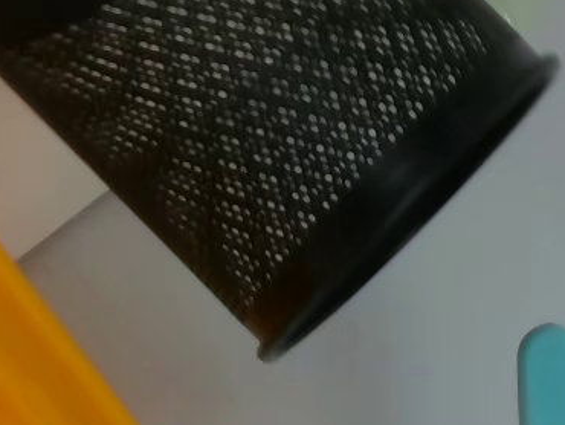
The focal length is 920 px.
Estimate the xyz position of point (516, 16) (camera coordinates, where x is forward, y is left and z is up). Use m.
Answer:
(0.402, -0.102, 0.086)

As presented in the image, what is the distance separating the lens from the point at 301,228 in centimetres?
15.9

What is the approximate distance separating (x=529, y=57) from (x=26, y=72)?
9.5 centimetres

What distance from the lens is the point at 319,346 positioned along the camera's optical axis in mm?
362

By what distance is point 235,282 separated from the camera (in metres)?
0.170

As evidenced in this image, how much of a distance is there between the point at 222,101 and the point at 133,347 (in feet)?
0.681

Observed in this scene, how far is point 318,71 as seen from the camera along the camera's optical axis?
0.157 meters

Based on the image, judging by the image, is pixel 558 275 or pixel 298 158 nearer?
pixel 298 158

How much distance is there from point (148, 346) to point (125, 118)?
19.4 centimetres

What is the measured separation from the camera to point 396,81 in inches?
6.09

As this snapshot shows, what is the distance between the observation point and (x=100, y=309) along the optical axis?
35.5 centimetres

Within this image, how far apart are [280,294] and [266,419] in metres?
0.195

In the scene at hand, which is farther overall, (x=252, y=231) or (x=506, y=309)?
(x=506, y=309)

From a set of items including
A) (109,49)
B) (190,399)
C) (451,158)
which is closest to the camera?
(451,158)

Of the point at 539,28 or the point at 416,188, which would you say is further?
the point at 539,28

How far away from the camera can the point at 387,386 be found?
36.0 cm

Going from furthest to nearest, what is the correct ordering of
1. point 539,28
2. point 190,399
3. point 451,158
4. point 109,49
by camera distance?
point 539,28
point 190,399
point 109,49
point 451,158

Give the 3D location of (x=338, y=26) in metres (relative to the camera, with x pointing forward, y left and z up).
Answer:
(0.158, -0.010, 0.032)

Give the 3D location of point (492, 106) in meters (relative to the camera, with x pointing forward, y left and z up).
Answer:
(0.152, -0.035, 0.018)

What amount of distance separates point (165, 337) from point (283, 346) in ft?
0.611

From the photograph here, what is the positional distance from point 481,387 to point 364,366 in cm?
4.9

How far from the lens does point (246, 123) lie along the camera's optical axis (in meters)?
0.160

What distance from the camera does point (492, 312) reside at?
1.237ft
